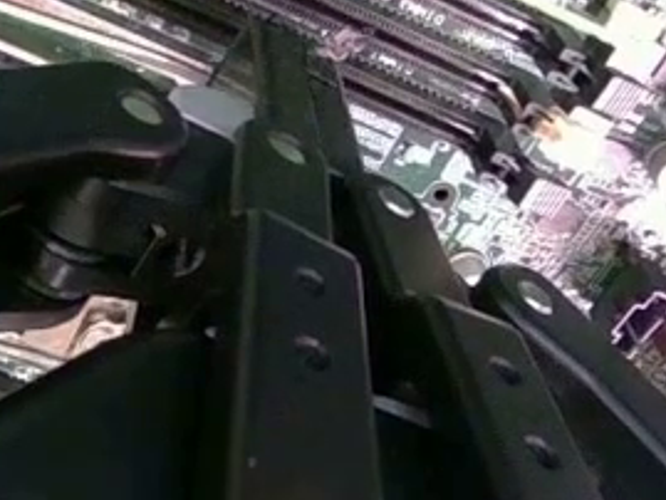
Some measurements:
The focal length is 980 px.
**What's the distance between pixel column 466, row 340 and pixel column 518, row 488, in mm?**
19 millimeters.

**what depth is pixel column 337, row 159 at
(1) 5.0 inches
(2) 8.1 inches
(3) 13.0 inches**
(1)

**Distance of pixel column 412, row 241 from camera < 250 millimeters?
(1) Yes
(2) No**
(1)

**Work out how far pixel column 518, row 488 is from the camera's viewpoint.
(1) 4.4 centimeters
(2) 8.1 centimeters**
(2)

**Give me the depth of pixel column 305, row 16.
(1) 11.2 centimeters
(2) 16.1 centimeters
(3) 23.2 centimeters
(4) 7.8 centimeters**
(2)

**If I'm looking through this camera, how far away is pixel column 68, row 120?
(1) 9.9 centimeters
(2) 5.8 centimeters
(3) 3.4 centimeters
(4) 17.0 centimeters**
(1)

